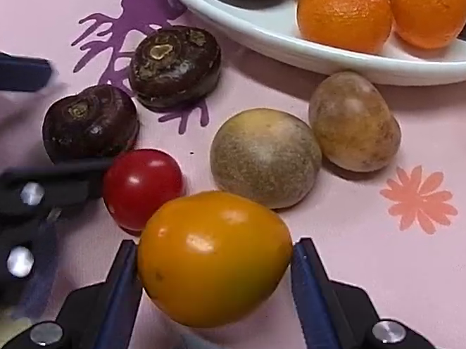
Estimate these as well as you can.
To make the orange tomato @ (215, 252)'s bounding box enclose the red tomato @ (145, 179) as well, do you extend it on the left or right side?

left

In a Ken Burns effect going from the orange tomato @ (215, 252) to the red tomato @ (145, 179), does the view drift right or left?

left

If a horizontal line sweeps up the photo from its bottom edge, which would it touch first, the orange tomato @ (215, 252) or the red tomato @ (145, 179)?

the orange tomato

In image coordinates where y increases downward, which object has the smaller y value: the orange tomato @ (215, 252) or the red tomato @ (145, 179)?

the red tomato

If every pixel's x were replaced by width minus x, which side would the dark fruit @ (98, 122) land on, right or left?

right

